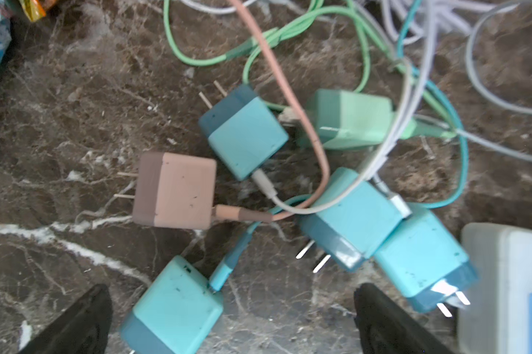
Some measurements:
If the camera rolled a full turn around its lens axis, which side of the image would the white power strip be on, right or left?
[1] right [2] left

[1] right

If the image were wrongly displayed as its mirror image, which way would one look from the white power strip to find the teal charger plug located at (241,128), left or right?
[1] right [2] left

[1] right

